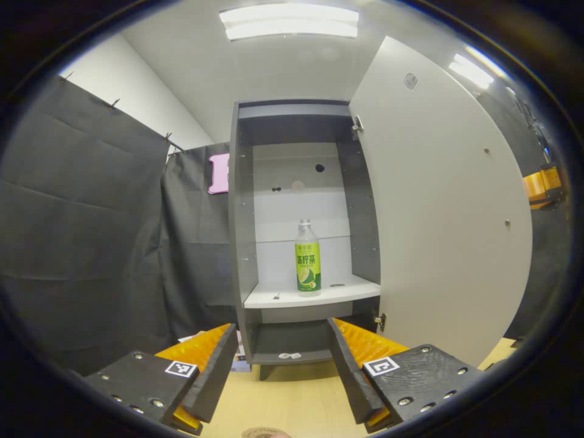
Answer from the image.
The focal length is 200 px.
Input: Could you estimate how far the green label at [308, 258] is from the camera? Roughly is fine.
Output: Around 48 centimeters
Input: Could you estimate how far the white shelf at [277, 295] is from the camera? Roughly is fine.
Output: Around 50 centimeters
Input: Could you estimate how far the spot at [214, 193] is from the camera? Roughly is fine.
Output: Around 123 centimeters
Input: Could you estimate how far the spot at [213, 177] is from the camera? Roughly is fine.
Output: Around 128 centimeters
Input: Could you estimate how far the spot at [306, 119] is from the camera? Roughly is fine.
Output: Around 58 centimeters
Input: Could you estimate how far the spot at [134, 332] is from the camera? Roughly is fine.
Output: Around 59 centimeters
